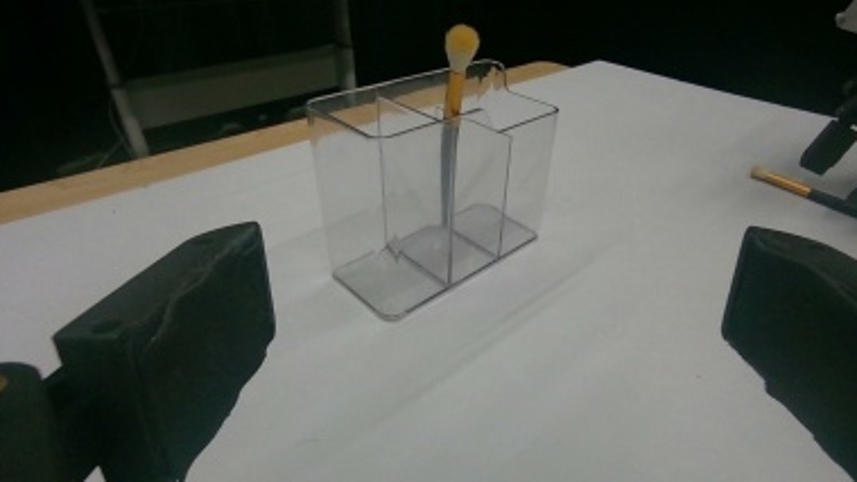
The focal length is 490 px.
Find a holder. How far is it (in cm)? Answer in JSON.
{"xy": [433, 182], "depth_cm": 22.9}
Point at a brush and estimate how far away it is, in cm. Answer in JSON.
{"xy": [760, 173], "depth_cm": 40.8}
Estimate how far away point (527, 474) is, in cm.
19.1
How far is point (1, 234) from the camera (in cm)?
31.1
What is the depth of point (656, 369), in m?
0.237
